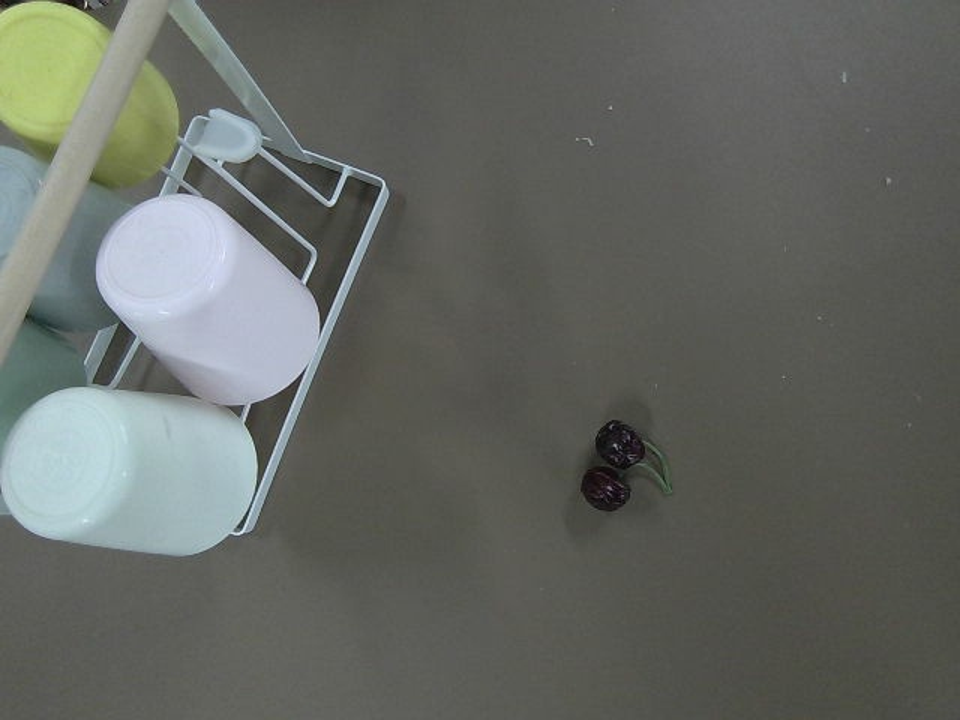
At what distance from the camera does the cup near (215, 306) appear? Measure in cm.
Roughly 27.0 cm.
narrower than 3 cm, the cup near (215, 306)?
No
